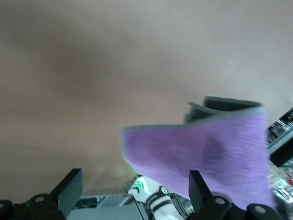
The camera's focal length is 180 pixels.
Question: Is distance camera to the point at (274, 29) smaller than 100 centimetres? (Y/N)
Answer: Y.

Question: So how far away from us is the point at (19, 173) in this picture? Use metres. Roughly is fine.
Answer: The point at (19, 173) sits about 0.62 metres away.

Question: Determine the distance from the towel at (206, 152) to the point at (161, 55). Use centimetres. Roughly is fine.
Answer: Best guess: 41 centimetres.

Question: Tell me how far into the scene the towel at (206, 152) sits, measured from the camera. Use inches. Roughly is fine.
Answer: It's about 7 inches away.

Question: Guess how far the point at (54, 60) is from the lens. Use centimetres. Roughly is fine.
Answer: 43 centimetres from the camera.

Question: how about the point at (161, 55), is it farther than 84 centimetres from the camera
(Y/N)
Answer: N.

